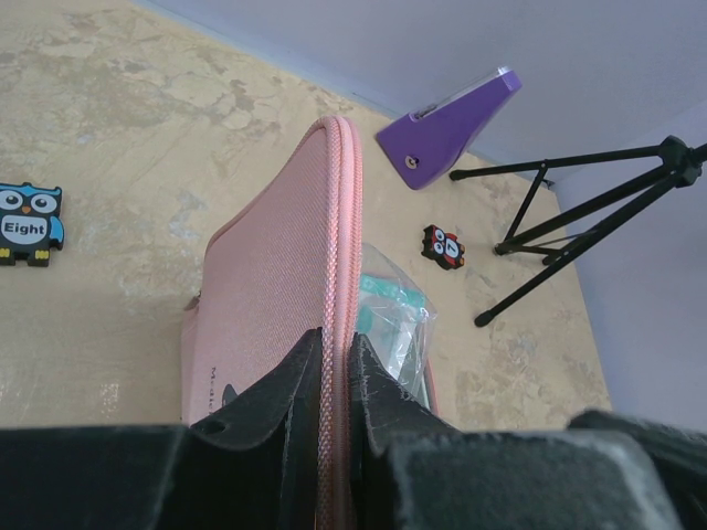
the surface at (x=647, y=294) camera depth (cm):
78
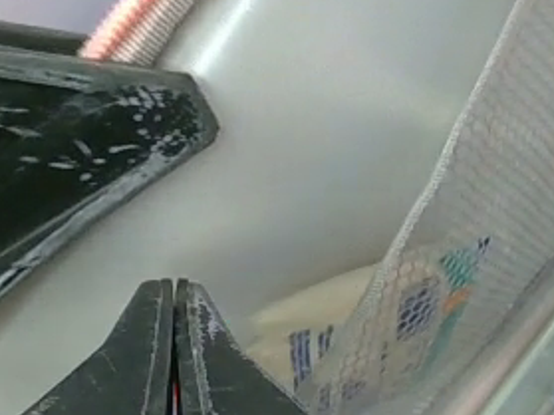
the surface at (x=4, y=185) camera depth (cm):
13
